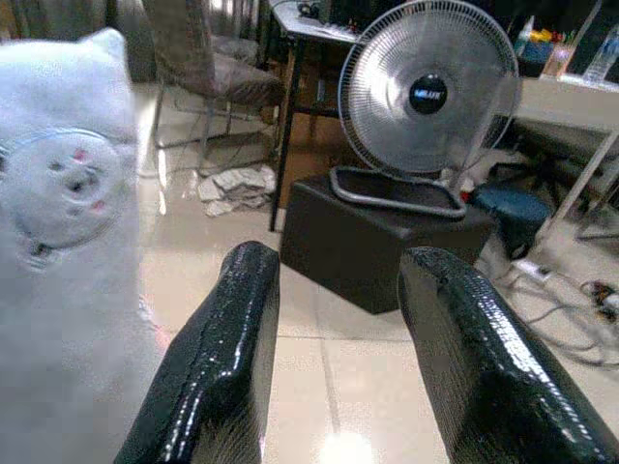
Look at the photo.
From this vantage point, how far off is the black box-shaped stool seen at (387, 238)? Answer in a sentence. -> The black box-shaped stool seen at (387, 238) is at a depth of 96.5 centimetres.
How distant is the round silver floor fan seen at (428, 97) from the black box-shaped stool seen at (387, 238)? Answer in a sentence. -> Measured point to point, the black box-shaped stool seen at (387, 238) and the round silver floor fan seen at (428, 97) are 34.8 centimetres apart.
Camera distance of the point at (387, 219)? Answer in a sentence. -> Along the camera's viewing axis, the point at (387, 219) is 98.2 centimetres out.
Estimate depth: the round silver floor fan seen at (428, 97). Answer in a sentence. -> The estimated depth of the round silver floor fan seen at (428, 97) from the camera is 91.9 centimetres.
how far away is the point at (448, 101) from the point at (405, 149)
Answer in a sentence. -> Taking depth into account, the point at (405, 149) and the point at (448, 101) are 14.7 centimetres apart.
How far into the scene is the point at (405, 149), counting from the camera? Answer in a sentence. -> The image puts the point at (405, 149) at a depth of 99.1 centimetres.
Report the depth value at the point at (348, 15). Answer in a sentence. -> The range from the camera to the point at (348, 15) is 121.0 centimetres.
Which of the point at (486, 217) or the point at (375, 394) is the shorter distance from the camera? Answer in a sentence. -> Between the point at (486, 217) and the point at (375, 394), the one more in the foreground is the point at (375, 394).
